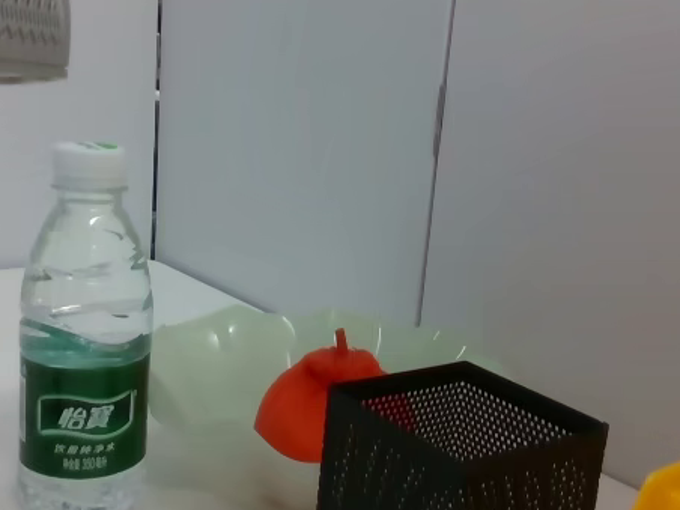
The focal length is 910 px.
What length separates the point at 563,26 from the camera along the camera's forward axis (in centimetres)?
53.5

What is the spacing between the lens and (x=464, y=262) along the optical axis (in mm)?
612

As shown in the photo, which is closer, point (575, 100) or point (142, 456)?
point (142, 456)

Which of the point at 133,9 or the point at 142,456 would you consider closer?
the point at 142,456

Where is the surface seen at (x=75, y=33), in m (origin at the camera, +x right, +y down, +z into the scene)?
(-0.246, -0.206, 0.850)

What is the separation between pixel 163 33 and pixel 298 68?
22.7cm

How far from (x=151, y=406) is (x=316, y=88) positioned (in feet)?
1.133

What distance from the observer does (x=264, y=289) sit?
800 mm

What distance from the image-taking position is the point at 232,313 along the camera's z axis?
0.591 m

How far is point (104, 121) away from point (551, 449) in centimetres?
69.0

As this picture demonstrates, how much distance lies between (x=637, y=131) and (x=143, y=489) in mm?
325

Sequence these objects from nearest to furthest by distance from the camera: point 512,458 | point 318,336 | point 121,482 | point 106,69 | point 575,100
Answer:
point 512,458 → point 121,482 → point 575,100 → point 318,336 → point 106,69

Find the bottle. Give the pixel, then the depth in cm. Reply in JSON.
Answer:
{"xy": [85, 346], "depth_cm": 40.3}

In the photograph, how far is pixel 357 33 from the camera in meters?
0.675

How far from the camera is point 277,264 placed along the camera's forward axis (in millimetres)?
780

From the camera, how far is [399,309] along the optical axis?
66.5 cm

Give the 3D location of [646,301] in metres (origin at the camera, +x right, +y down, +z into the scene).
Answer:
(0.168, 0.026, 0.508)

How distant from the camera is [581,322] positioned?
0.543 m
